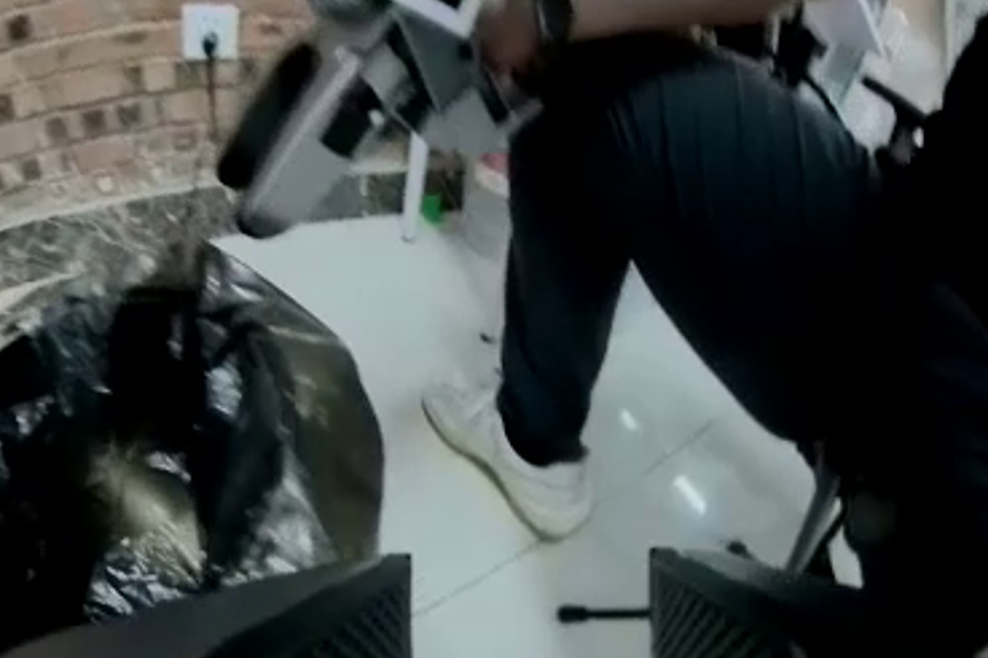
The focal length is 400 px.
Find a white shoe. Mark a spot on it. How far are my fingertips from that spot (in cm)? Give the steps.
Where the fingertips would meet: pixel (548, 547), depth ≈ 11.0 cm
White shoe: pixel (554, 498), depth ≈ 43.8 cm
Ahead = object depth - fingertip depth = 43.8 - 11.0 = 32.8 cm
Right of the fingertips ≈ 3.0 cm
Down from the fingertips ≈ 10.0 cm
Distance = sqrt(ahead^2 + right^2 + down^2) = sqrt(32.8^2 + 3.0^2 + 10.0^2) = 34.4 cm
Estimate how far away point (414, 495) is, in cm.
46.5
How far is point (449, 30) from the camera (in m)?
0.135
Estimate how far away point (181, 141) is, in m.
0.553
